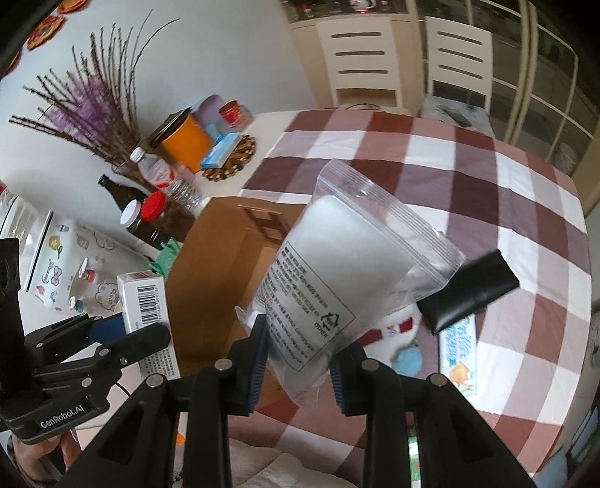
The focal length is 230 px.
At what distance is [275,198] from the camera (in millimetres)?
458

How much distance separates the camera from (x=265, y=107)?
84.8 centimetres

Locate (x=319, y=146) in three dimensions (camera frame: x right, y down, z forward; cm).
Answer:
(4.4, -25.2, 48.2)

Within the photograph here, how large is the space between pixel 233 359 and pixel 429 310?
0.888ft

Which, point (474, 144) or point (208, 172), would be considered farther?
point (208, 172)

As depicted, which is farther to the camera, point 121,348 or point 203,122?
point 203,122

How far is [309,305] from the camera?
0.322 ft

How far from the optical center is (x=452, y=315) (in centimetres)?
24.9

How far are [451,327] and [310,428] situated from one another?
0.818 ft

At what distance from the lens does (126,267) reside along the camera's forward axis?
418 millimetres

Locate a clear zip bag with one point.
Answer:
(338,270)

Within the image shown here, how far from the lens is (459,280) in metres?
0.262

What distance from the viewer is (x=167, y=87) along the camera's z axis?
0.461m

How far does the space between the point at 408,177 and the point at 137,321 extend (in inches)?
17.77

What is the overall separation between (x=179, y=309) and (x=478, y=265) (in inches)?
16.66

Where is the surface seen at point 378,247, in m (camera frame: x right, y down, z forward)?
(0.032, -0.004, 0.090)

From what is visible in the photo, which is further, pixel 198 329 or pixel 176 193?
pixel 176 193

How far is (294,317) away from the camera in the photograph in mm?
102

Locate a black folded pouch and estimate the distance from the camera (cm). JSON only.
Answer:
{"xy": [469, 297], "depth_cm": 24.7}

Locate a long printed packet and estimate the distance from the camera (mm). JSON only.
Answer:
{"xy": [456, 349], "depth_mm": 244}
